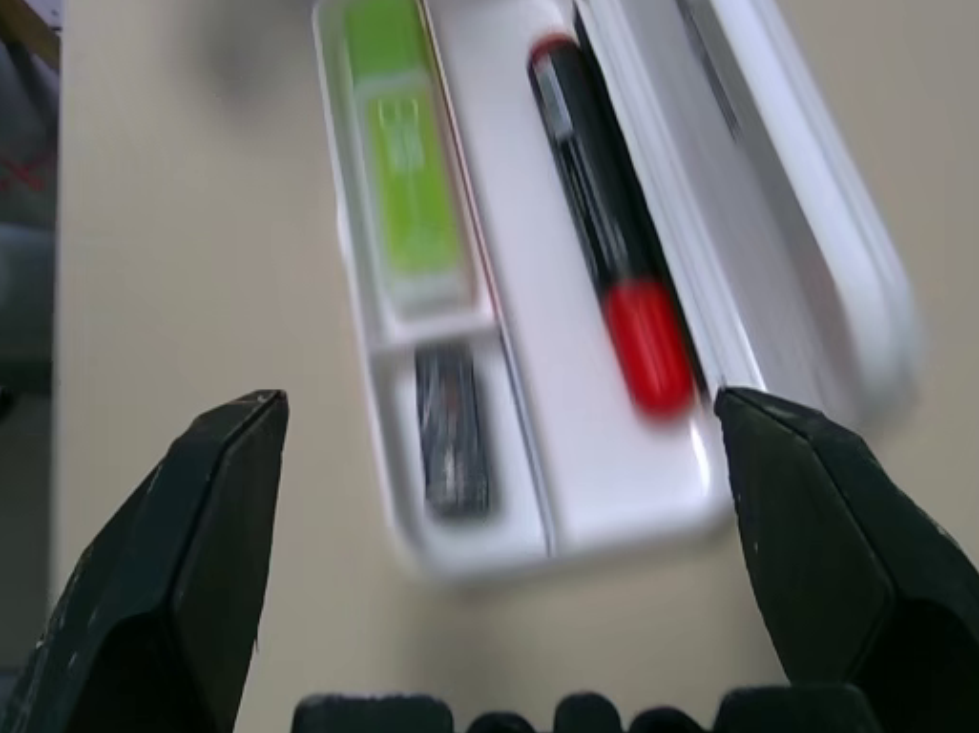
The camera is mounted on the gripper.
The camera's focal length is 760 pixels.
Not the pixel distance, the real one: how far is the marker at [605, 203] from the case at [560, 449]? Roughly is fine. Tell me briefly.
The direct distance between the marker at [605, 203] and the case at [560, 449] works out to 7cm.
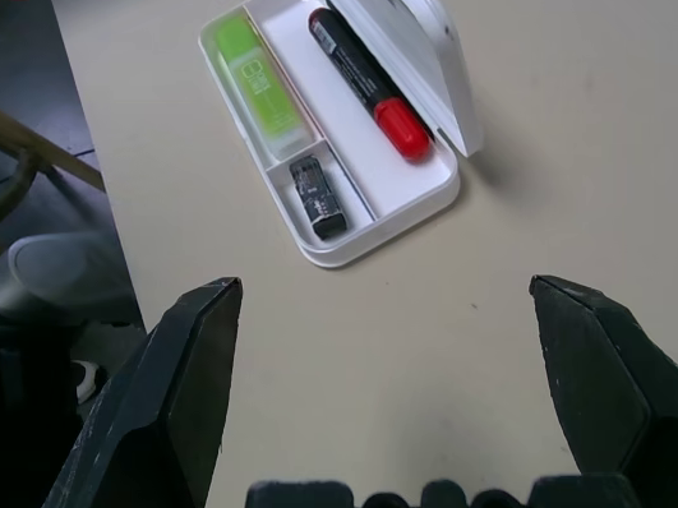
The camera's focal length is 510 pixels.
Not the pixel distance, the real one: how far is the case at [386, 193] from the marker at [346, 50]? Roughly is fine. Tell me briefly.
The direct distance between the case at [386, 193] and the marker at [346, 50] works out to 9cm.
